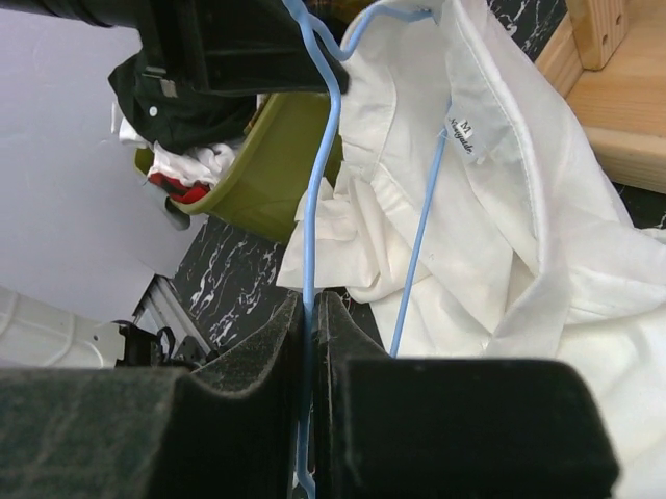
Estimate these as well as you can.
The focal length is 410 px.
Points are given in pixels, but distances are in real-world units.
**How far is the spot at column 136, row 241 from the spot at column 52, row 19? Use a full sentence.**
The real-world distance between the spot at column 136, row 241 and the spot at column 52, row 19 is approximately 0.369 meters.

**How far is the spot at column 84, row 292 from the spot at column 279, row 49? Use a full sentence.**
The real-world distance between the spot at column 84, row 292 and the spot at column 279, row 49 is approximately 0.712 meters.

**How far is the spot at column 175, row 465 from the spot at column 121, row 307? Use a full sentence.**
The real-world distance between the spot at column 175, row 465 and the spot at column 121, row 307 is approximately 0.871 meters.

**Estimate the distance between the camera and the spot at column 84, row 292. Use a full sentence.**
In camera coordinates, the spot at column 84, row 292 has a depth of 0.751 meters.

